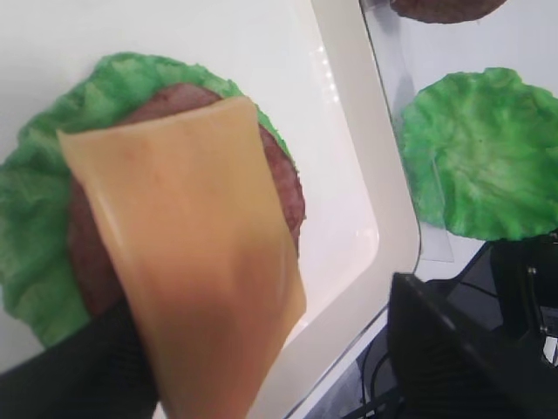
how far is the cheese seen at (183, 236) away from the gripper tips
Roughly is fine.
Approx. 33 millimeters

